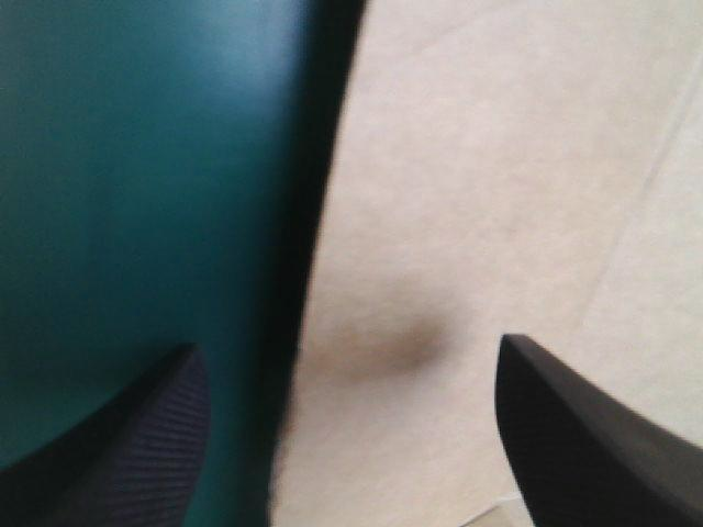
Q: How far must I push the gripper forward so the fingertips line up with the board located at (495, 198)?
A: approx. 2.2 cm
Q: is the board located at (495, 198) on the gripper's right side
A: yes
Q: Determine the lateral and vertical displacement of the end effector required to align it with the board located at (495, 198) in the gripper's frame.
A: 3.4 cm to the right, 3.5 cm up
